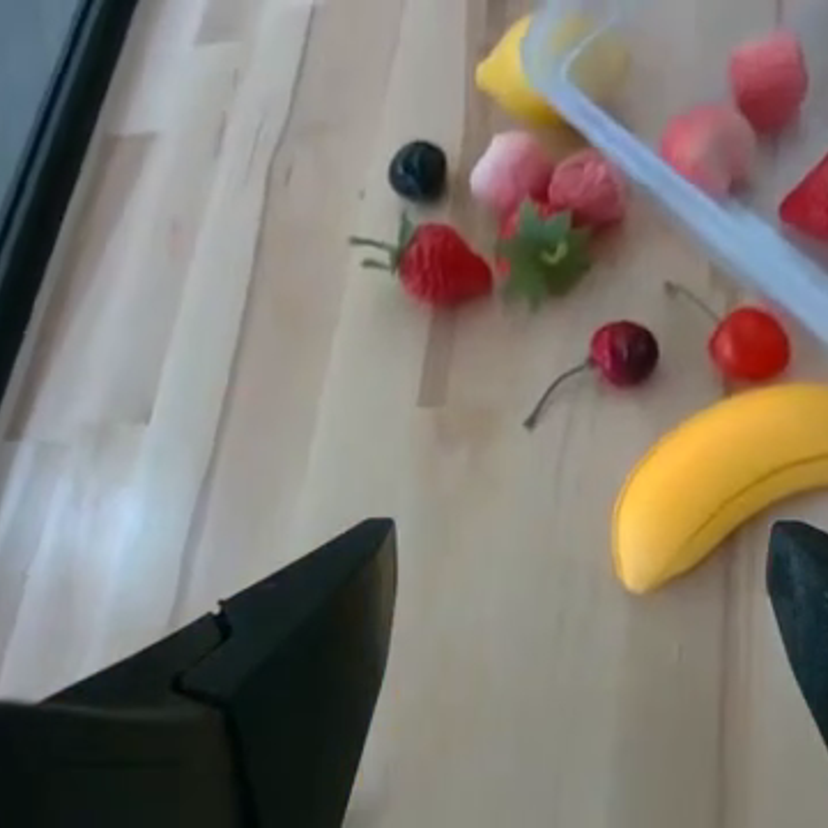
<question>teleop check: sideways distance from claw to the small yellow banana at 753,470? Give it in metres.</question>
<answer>Right: 0.06 metres.</answer>
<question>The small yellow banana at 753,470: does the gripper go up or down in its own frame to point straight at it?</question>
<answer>Down.</answer>
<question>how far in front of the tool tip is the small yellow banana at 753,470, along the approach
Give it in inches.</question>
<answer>4 inches.</answer>
